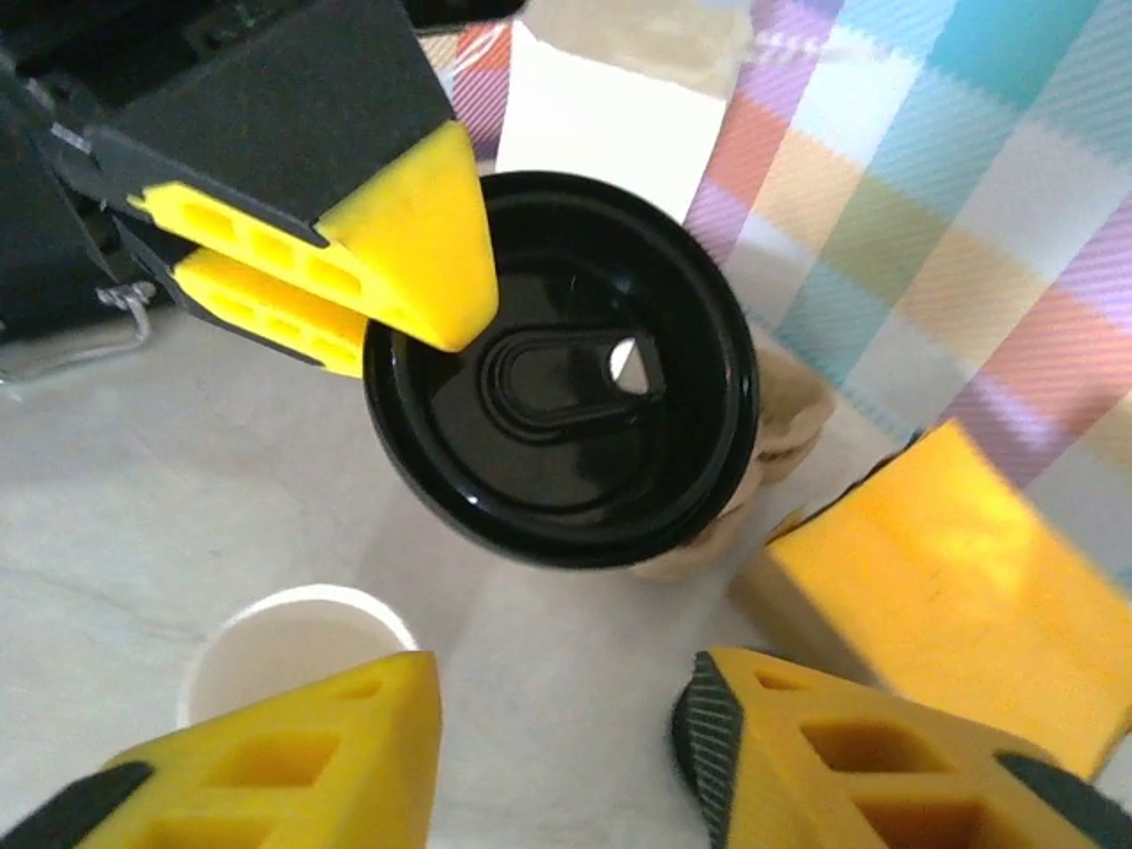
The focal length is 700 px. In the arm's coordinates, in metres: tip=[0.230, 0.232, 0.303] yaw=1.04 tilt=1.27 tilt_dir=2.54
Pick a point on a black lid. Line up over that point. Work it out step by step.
Black lid: pixel (566, 363)
Going straight down, the gripper lands: below the image
Error right in the image ≈ 0.003 m
Error up in the image ≈ 0.085 m
Image right, in the arm's axes = (cos(yaw), sin(yaw)) = (cos(1.04), sin(1.04)) = (0.506, 0.862)
Image up, in the arm's axes = (-sin(yaw), cos(yaw)) = (-0.862, 0.506)
Move = error right × image right + error up × image up = 0.003 × (0.506, 0.862) + 0.085 × (-0.862, 0.506) = (-0.072, 0.046) m
Goal = tip + move = (0.230, 0.232) + (-0.072, 0.046) = (0.158, 0.278) m
Length of the move = √((-0.072)² + 0.046²) = 0.085 m
Already lined up (within 0.02 m)? 0.085 ≥ 0.02, so no
